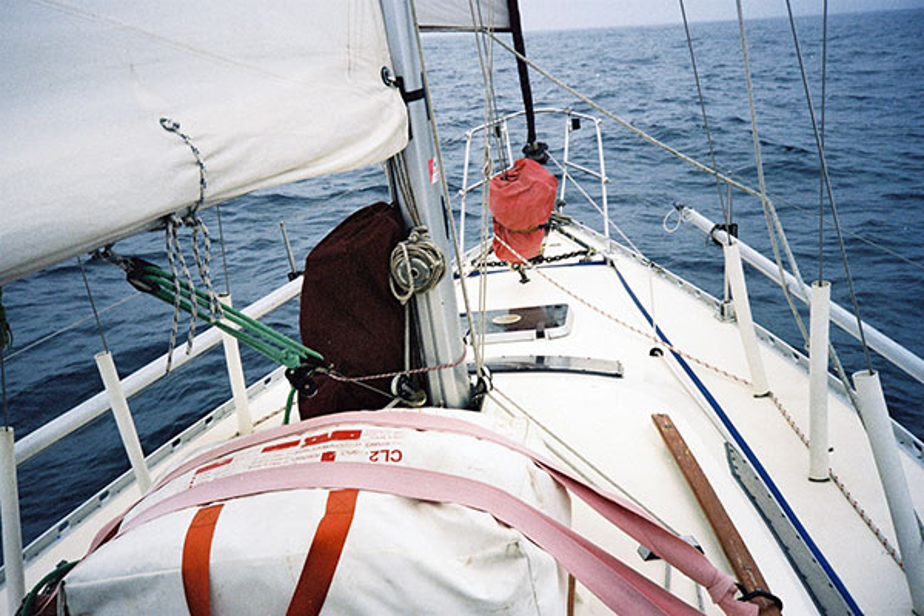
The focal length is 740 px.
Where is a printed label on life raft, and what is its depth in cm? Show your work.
Pixel: (310, 451)
Edges: (193, 473), (405, 436)
Apparent span = √((405 - 193)² + (473 - 436)²) = 215 px
True span ≈ 43.8 cm
Distance from the camera = focal length × true span / apparent span = 740 × 43.8 / 215 = 150.8 cm
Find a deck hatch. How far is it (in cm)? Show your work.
Pixel: (522, 324)
Edges: (464, 327), (570, 319)
Apparent span = √((570 - 464)² + (327 - 319)²) = 106 px
True span ≈ 49.8 cm
Distance from the camera = focal length × true span / apparent span = 740 × 49.8 / 106 = 347.7 cm
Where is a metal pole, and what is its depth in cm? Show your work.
Pixel: (818, 381)
Edges: (818, 481), (820, 281)
Apparent span = √((820 - 818)² + (481 - 281)²) = 200 px
True span ≈ 59.0 cm
Distance from the camera = focal length × true span / apparent span = 740 × 59.0 / 200 = 218.3 cm
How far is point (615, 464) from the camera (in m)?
2.23
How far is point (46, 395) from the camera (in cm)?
446.5
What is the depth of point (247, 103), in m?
1.38
